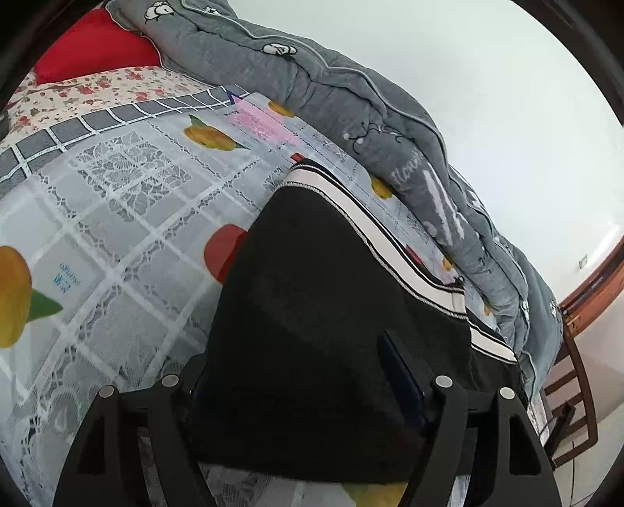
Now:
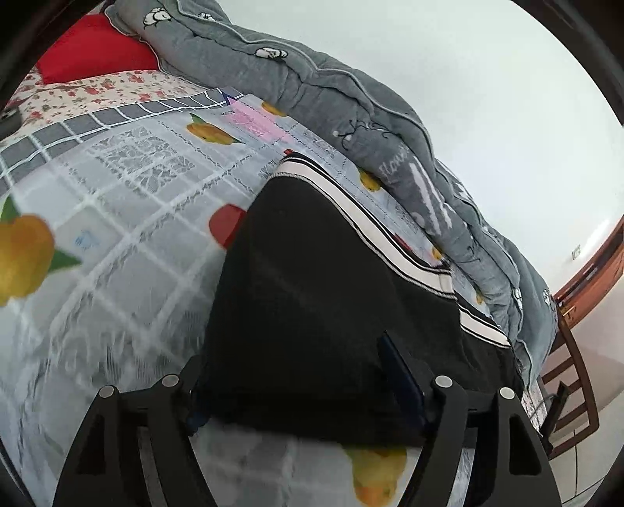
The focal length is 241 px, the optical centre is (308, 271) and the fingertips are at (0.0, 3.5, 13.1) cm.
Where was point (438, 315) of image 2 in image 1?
[447, 333]
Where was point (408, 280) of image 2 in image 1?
[420, 299]
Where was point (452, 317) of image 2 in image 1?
[463, 337]
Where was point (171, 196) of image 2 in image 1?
[161, 218]
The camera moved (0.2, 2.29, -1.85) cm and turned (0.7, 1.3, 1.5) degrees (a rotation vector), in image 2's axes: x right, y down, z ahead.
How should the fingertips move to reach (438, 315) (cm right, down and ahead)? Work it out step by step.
Same point in image 1: (447, 333)
Lens distortion: too large to triangulate
Estimated depth ≈ 22.1 cm
Right of the camera ≈ 13.5 cm
Down from the camera ≈ 4.6 cm
From the fingertips = (right, down, depth) − fingertips = (13.5, 4.6, 22.1) − (0.0, 3.5, 13.1) = (13.5, 1.1, 9.0) cm
Between the fingers? no
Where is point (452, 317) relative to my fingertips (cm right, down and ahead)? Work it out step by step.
Same point in image 1: (463, 337)
Lens distortion: too large to triangulate
Estimated depth ≈ 22.7 cm
Right of the camera ≈ 15.8 cm
Down from the camera ≈ 5.1 cm
From the fingertips = (right, down, depth) − fingertips = (15.8, 5.1, 22.7) − (0.0, 3.5, 13.1) = (15.8, 1.6, 9.6) cm
Between the fingers? no
